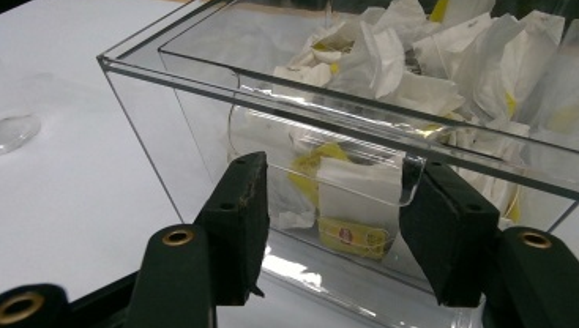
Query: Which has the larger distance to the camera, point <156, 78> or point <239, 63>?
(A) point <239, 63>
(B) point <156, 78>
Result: A
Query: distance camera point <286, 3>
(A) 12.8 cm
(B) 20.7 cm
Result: B
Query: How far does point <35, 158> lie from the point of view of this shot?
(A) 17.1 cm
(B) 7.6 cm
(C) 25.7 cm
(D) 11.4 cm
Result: C
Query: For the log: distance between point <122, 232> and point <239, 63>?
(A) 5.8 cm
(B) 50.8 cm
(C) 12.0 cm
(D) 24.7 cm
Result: C
